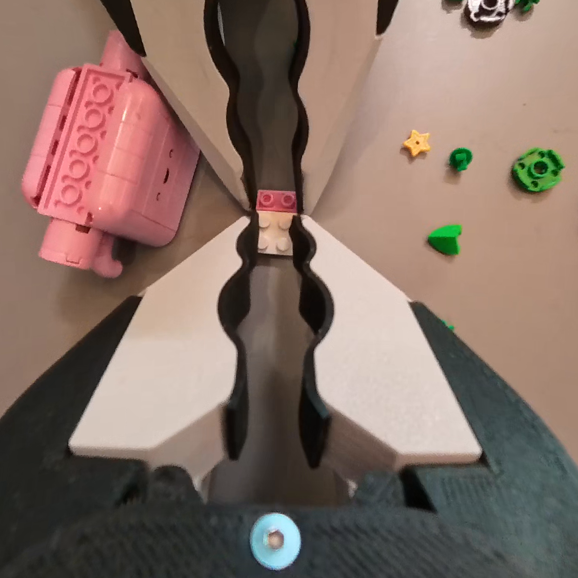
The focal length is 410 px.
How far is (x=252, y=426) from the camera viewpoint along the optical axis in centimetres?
15.9

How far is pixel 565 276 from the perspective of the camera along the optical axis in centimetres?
15.1

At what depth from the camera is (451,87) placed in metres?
0.156

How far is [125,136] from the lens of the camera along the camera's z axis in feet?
0.381

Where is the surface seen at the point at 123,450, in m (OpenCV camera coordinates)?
(-0.026, 0.025, 0.065)

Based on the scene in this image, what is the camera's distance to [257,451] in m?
0.159

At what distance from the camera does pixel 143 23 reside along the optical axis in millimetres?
105

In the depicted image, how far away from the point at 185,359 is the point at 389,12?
3.98 inches

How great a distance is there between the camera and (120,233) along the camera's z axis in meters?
0.131

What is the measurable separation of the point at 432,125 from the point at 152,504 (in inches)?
6.04

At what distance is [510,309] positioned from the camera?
0.500 feet

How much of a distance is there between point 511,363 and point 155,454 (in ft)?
0.433

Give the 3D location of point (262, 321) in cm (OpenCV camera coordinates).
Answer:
(-1.0, 1.2, 16.0)

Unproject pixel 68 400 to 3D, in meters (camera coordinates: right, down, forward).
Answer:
(-0.038, 0.019, 0.072)

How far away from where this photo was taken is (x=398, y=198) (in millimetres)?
157
